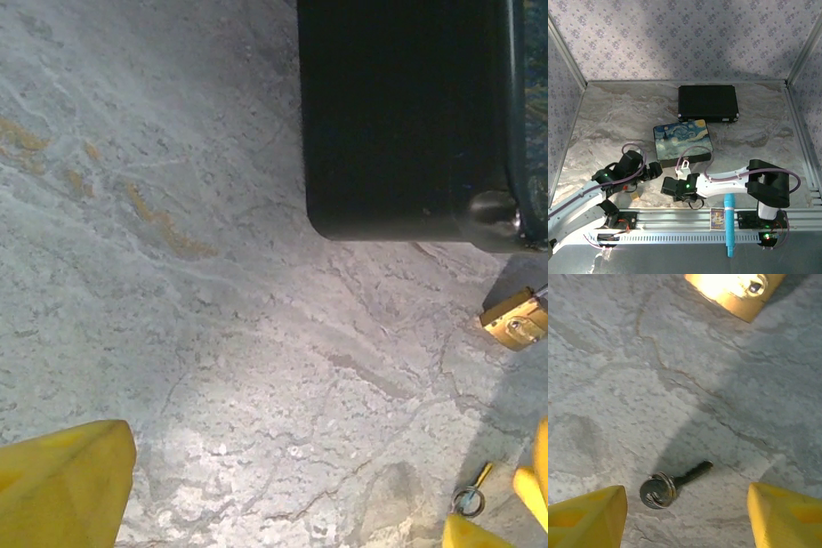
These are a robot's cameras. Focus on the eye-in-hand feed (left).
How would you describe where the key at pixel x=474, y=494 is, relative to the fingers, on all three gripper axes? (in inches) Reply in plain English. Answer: To bring the fingertips to the key at pixel x=474, y=494, the gripper must move 2.7 inches to the right, 4.6 inches down and 3.2 inches forward.
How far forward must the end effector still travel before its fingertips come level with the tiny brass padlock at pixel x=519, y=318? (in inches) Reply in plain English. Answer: Along the tool axis, the tiny brass padlock at pixel x=519, y=318 sits beyond the tool tip by 3.8 inches.
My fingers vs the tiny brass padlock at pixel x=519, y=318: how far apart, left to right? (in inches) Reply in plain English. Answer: To line the gripper up with the tiny brass padlock at pixel x=519, y=318, it needs to move 3.2 inches to the right.
